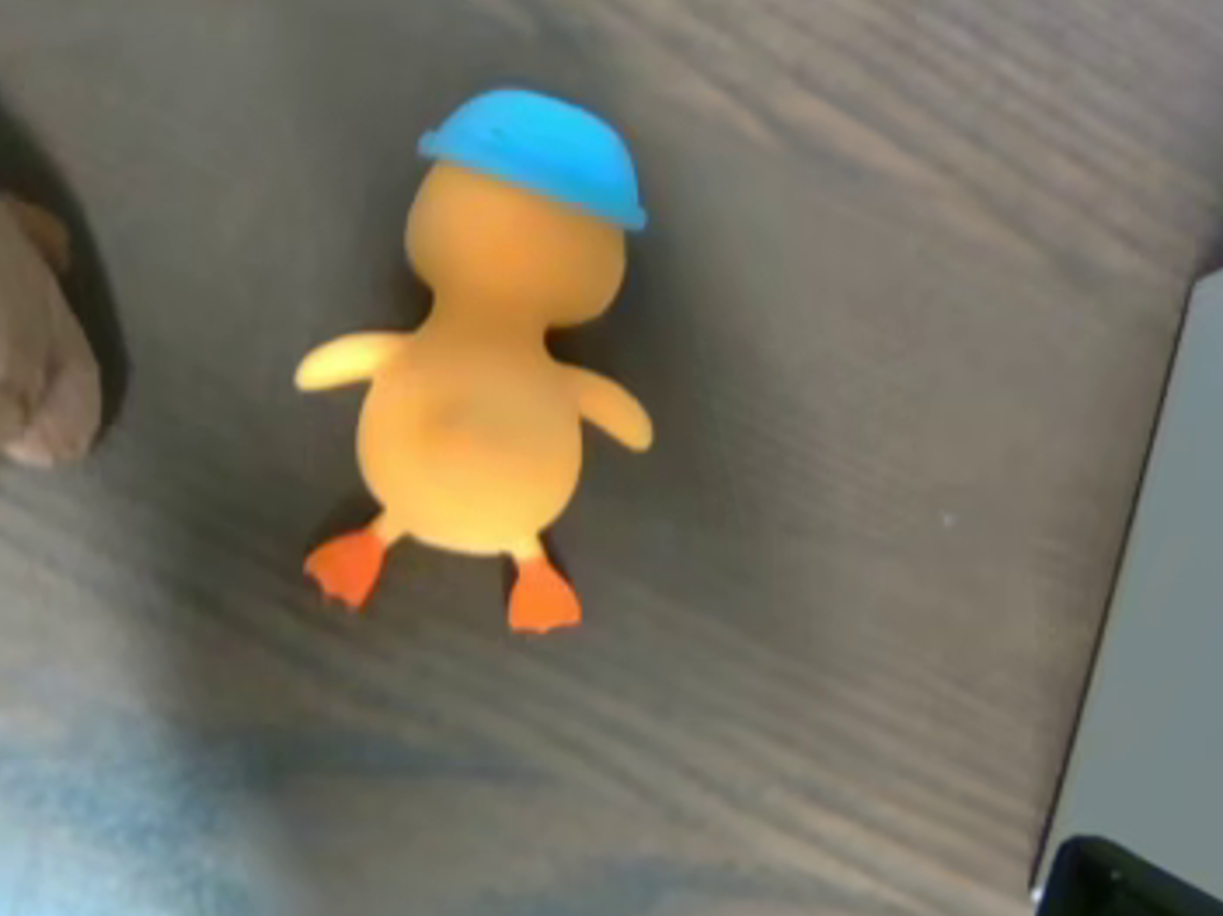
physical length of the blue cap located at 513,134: 1.6 inches.
